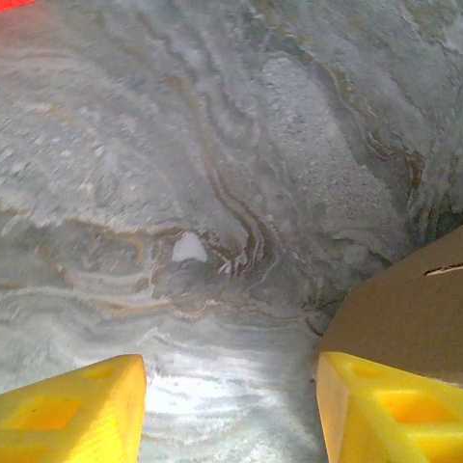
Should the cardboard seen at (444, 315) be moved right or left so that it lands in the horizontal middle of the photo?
left
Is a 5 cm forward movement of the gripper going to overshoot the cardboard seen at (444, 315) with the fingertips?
no
